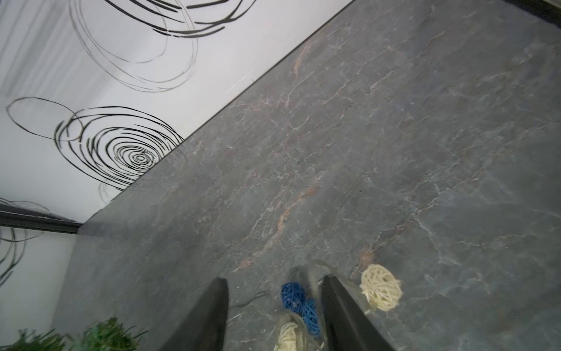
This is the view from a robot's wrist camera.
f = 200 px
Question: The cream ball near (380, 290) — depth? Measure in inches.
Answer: Somewhere near 7.4 inches.

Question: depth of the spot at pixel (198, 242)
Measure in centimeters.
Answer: Estimated at 35.2 centimeters.

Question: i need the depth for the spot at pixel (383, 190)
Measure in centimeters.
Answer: Looks like 22.3 centimeters.

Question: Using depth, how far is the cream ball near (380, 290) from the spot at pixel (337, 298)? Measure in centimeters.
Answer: About 14.3 centimeters apart.

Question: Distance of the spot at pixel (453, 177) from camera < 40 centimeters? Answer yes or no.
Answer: yes

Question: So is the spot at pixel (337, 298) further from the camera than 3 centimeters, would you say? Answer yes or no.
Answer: yes

